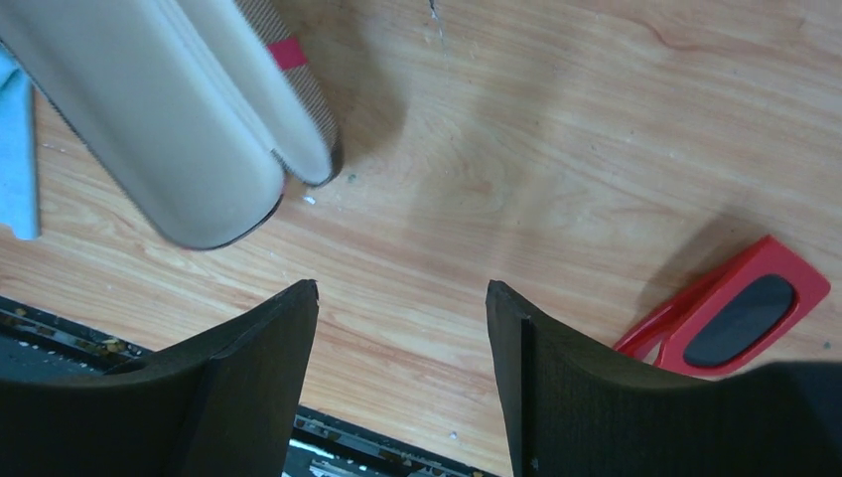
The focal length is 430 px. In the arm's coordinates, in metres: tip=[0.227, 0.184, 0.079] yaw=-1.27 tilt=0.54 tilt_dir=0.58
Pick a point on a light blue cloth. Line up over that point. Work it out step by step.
Light blue cloth: at (19, 176)
Spot straight below the gripper: (427, 232)
Error right in the image ≈ -0.227 m
Error up in the image ≈ 0.022 m
Image right, in the arm's axes = (cos(yaw), sin(yaw)) = (cos(-1.27), sin(-1.27)) = (0.296, -0.955)
Image up, in the arm's axes = (-sin(yaw), cos(yaw)) = (0.955, 0.296)
Move = error right · image right + error up · image up = -0.227 · (0.296, -0.955) + 0.022 · (0.955, 0.296) = (-0.046, 0.223) m
Target = tip + move = (0.227, 0.184) + (-0.046, 0.223) = (0.181, 0.407) m
Length of the move = √((-0.046)² + 0.223²) = 0.228 m
Lined up already (within 0.02 m)? 0.228 ≥ 0.02, so no
